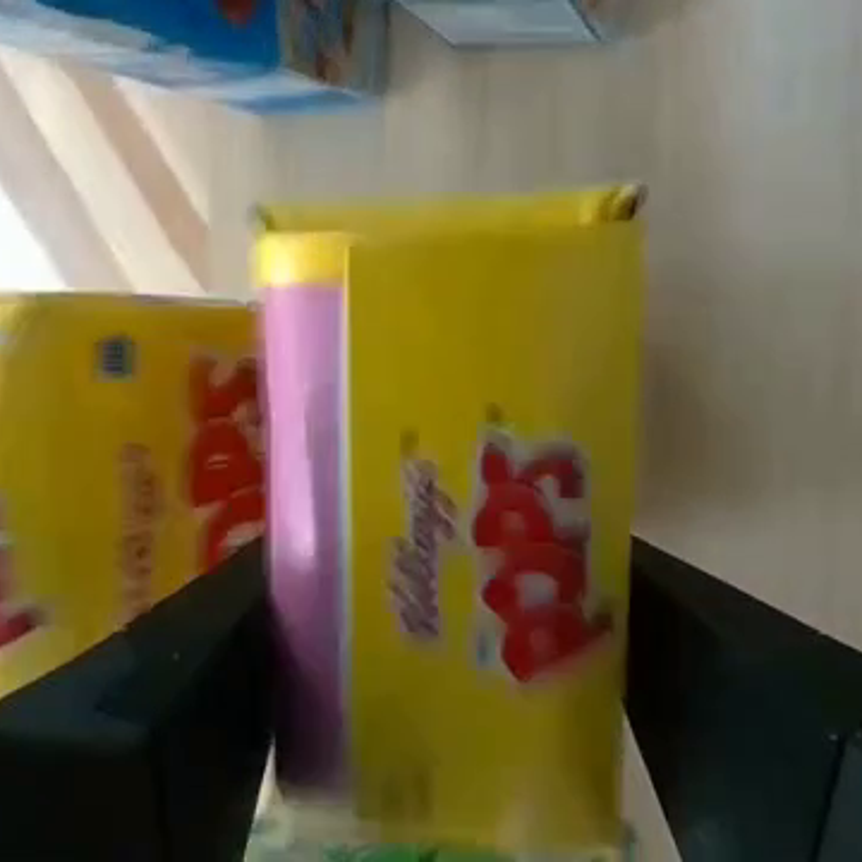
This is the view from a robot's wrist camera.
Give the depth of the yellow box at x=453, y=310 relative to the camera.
0.075 meters.

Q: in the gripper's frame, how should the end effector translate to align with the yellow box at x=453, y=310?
0.003 meters left; 0.041 meters up.

